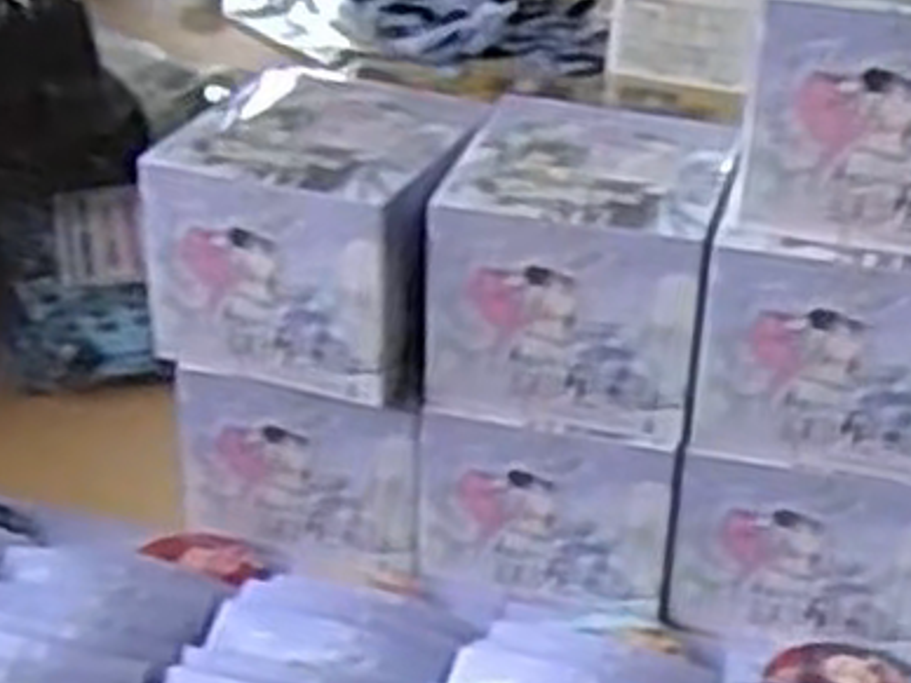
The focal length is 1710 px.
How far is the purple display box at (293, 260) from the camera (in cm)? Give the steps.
Endpoints: (138, 196), (421, 251)
Actual size ~ 12.3 cm
Apparent size = sqrt((421 - 138)**2 + (251 - 196)**2) = 288 px
Depth = focal length * actual size / apparent size = 1710 * 12.3 / 288 = 73.0 cm
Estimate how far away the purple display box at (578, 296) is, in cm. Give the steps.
Endpoints: (598, 106), (542, 427)
Actual size ~ 13.6 cm
Apparent size = sqrt((598 - 542)**2 + (427 - 106)**2) = 326 px
Depth = focal length * actual size / apparent size = 1710 * 13.6 / 326 = 71.3 cm
